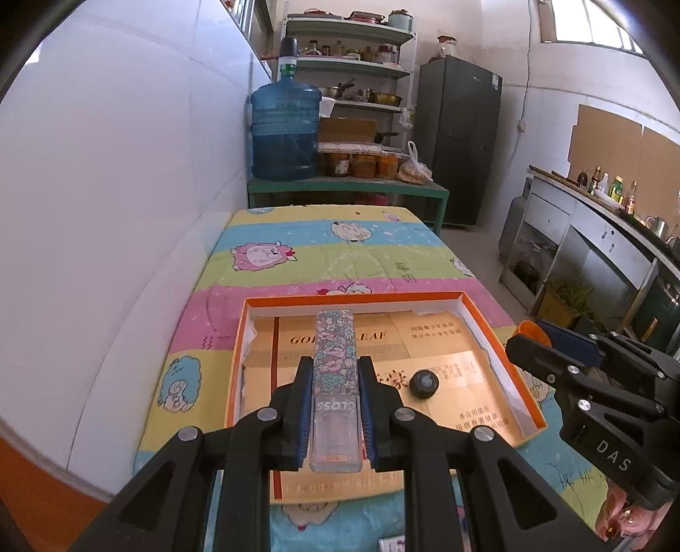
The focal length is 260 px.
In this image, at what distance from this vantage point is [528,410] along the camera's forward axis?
20.4 cm

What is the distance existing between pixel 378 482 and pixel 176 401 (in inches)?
8.25

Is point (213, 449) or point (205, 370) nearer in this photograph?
point (213, 449)

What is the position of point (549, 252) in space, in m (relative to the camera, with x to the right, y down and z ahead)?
(1.205, -0.254, 1.105)

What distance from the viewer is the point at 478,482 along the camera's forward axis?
0.046 m

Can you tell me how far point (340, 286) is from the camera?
39.0 cm

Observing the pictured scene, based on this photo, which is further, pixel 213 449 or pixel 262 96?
pixel 262 96

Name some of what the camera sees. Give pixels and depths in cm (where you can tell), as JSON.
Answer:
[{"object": "shallow orange-rimmed box", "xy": [353, 297], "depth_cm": 32.7}, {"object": "dark fridge", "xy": [459, 140], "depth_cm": 158.2}, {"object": "white wall", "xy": [128, 212], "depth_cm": 19.6}, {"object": "counter", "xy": [595, 238]}, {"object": "long floral lip-gloss tube", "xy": [335, 353], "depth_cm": 11.7}, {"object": "cartoon sheep cloth", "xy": [340, 251], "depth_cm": 48.0}]

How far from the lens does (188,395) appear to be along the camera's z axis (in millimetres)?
225

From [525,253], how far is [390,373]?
4.877 feet

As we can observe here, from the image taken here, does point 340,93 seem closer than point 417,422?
No

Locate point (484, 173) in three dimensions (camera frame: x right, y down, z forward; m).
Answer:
(1.247, -1.042, 1.772)

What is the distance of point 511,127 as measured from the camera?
57.85 inches

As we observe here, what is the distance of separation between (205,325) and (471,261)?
1718 mm

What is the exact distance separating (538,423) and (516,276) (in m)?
1.422

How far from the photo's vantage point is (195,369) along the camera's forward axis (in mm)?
253

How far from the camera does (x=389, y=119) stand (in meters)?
1.818

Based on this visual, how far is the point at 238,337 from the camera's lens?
0.255 meters
